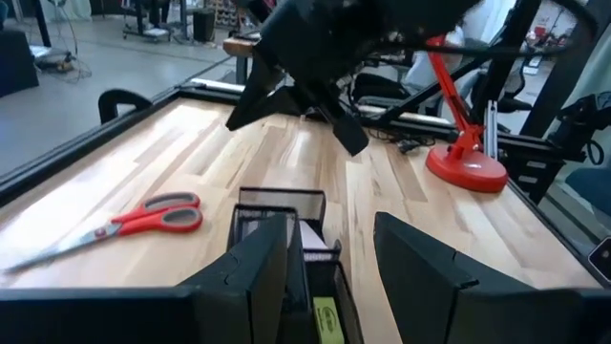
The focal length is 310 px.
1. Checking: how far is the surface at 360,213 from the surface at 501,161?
518 mm.
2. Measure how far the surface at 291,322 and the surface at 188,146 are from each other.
436 mm.
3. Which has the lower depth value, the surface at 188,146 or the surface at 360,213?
The surface at 360,213.
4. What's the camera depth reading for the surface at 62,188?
400 mm.
